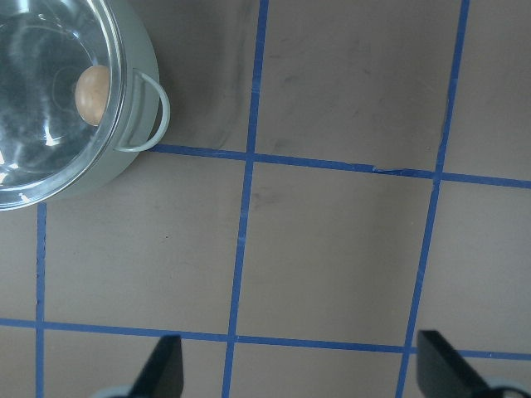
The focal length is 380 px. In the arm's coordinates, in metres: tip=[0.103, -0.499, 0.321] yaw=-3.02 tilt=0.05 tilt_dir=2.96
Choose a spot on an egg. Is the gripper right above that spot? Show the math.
Egg: pixel (93, 83)
Going straight down, the gripper lands at: (266, 218)
Offset right in the picture: about -0.169 m
Offset up in the picture: about 0.152 m
Picture right, in the arm's axes = (cos(yaw), sin(yaw)) = (cos(-3.02), sin(-3.02)) = (-0.993, -0.121)
Picture up, in the arm's axes = (-sin(yaw), cos(yaw)) = (0.121, -0.993)
Move = offset right * picture right + offset up * picture up = -0.169 * (-0.993, -0.121) + 0.152 * (0.121, -0.993) = (0.186, -0.130) m
Target = tip + move = (0.103, -0.499) + (0.186, -0.130) = (0.289, -0.629) m
Length of the move = sqrt(0.186^2 + (-0.130)^2) = 0.227 m
Lined up (within 0.02 m)? 0.227 >= 0.02, so no
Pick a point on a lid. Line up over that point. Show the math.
Lid: pixel (52, 39)
Going straight down, the gripper lands at: (266, 218)
Offset right in the picture: about -0.221 m
Offset up in the picture: about 0.203 m
Picture right, in the arm's axes = (cos(yaw), sin(yaw)) = (cos(-3.02), sin(-3.02)) = (-0.993, -0.121)
Picture up, in the arm's axes = (-sin(yaw), cos(yaw)) = (0.121, -0.993)
Move = offset right * picture right + offset up * picture up = -0.221 * (-0.993, -0.121) + 0.203 * (0.121, -0.993) = (0.244, -0.175) m
Target = tip + move = (0.103, -0.499) + (0.244, -0.175) = (0.347, -0.674) m
Length of the move = sqrt(0.244^2 + (-0.175)^2) = 0.300 m
Lined up already (within 0.02 m)? 0.300 >= 0.02, so no
